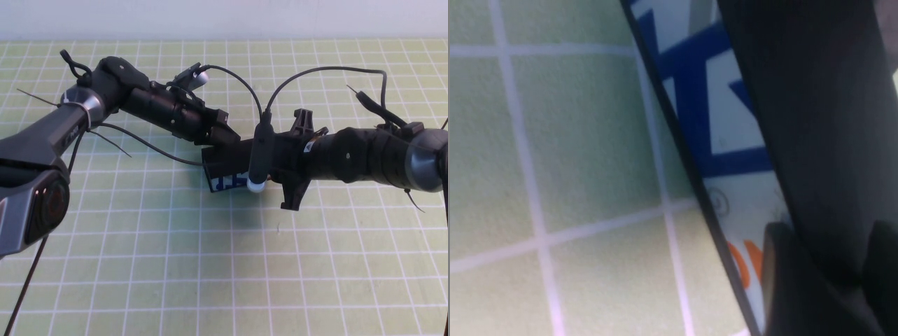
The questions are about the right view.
Input: How much distance separates the camera from the spot at (464, 262)?
Output: As far as I can tell, the spot at (464, 262) is 9.8 cm from the camera.
Input: How far from the camera would you say the spot at (517, 267) is?
Output: The spot at (517, 267) sits 10.5 cm from the camera.
Input: Now determine: the spot at (713, 325) or the spot at (496, 191), which is farther from the camera?
Output: For the spot at (713, 325) versus the spot at (496, 191), the deeper object is the spot at (713, 325).
Input: Is the spot at (569, 101) further away from the camera than the spot at (684, 169)? Return a boolean.
Output: False
Input: Tell me the distance between the spot at (496, 191) and the spot at (684, 169).
Output: Going straight from the spot at (496, 191) to the spot at (684, 169) covers 5.7 cm.
Input: Looking at this photo, what's the depth of the spot at (680, 317)?
Output: The camera depth at the spot at (680, 317) is 13.0 cm.
